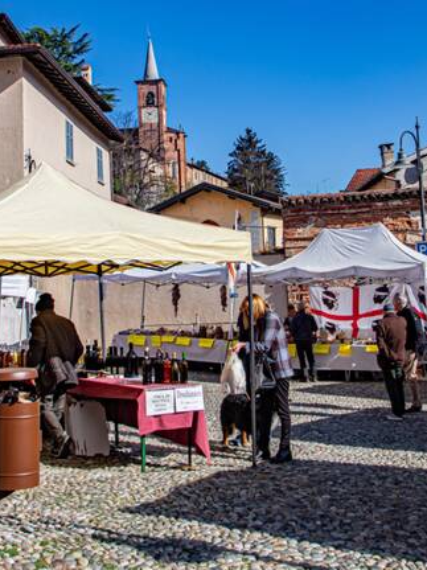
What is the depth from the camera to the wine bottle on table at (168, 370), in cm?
719.5
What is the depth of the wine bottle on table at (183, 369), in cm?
730.5
